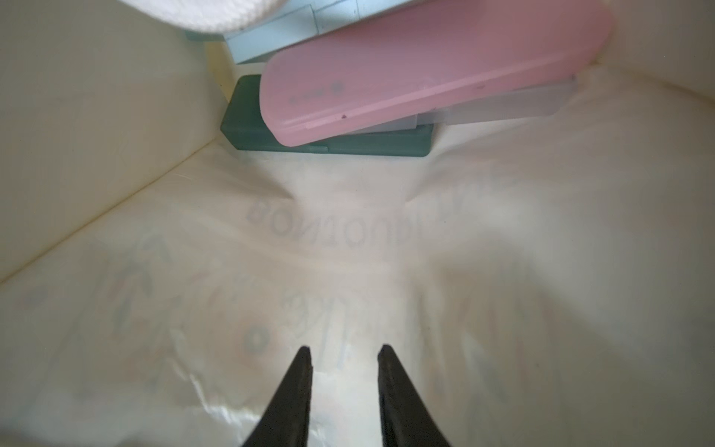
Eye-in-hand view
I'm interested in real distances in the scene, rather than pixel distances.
point-to-point distance pixel (358,214)–pixel (305,85): 10 centimetres
pixel (358,214) or pixel (305,85) farther away: pixel (358,214)
line length pixel (351,89) to pixel (457,95): 7 centimetres
distance from camera to pixel (457,95): 16 centimetres
depth at pixel (447,91): 15 centimetres
pixel (400,349) to pixel (447,91) straight line: 18 centimetres
depth of pixel (400,349): 20 centimetres
